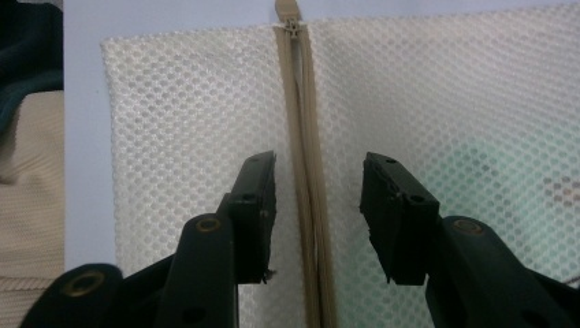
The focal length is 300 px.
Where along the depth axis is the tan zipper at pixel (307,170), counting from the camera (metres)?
0.127

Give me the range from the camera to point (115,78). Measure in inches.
4.9

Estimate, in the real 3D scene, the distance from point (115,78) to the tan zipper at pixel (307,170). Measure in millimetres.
90

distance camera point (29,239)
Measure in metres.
0.185

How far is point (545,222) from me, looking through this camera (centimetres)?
12.7

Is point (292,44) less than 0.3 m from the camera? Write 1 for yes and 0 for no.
1

